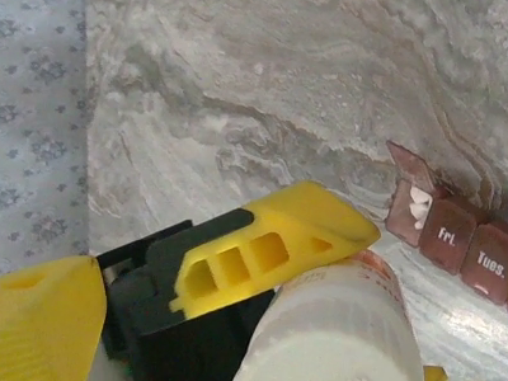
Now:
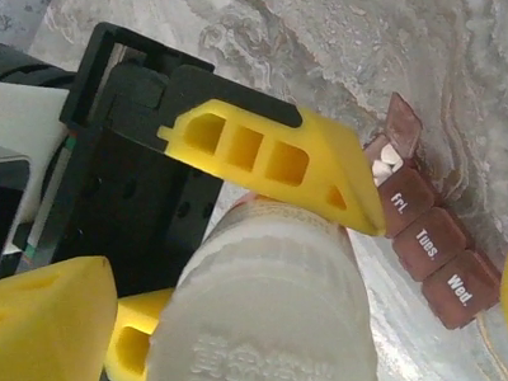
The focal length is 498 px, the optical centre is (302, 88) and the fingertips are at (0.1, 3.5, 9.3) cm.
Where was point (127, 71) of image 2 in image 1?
[120, 285]
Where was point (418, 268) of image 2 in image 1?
[496, 292]
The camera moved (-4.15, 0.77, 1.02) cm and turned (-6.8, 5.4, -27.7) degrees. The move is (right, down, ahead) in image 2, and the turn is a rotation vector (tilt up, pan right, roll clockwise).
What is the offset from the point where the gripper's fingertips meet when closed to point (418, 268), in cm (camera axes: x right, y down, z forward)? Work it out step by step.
Match in image 1: (496, 292)
Lens distortion: small
Corrected for the turn = (496, 292) rotated by (6.8, -5.4, 27.7) degrees = (343, 275)
Parallax in x = 343 − 418 = -75 px
Pixels from centre = 343 − 302 = 41 px
Depth = (focal length × move right − pixels from centre × move ahead) ÷ parallax = (498 × (-4.15) − 41 × 1.02) ÷ (-75) = (-2066.7 − 41.82) ÷ (-75) = -2108.52 ÷ (-75) = 28.1 cm
Right of the camera ≈ 6.6 cm
Down from the camera ≈ 10.3 cm
Offset = (right, down, depth) − fingertips = (6.6, 10.3, 28.1) − (0.1, 3.5, 9.3) = (6.5, 6.8, 18.8) cm
Between the fingers? no
